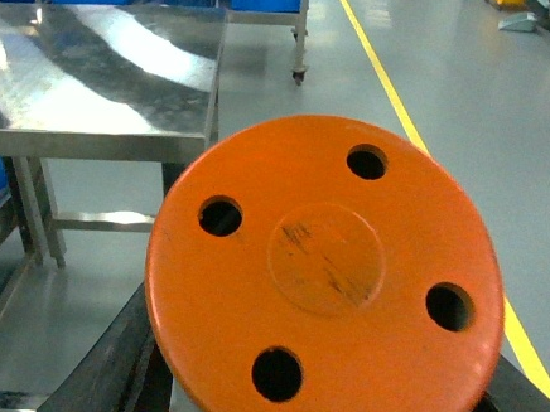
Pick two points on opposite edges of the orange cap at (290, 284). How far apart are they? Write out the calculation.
Real size ~ 4.5 cm
Endpoints: (146, 284), (501, 284)
Size in pixels = 501 - 146 = 355 px
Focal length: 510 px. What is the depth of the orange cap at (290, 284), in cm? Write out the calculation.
Depth = focal length * real size / size in pixels = 510 * 4.5 / 355 = 6.5 cm
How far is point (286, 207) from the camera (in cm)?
6.6
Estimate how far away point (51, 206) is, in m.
1.395
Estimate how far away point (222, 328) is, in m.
0.064
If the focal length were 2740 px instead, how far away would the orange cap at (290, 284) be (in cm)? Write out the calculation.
Depth = focal length * real size / size in pixels = 2740 * 4.5 / 355 = 34.7 cm
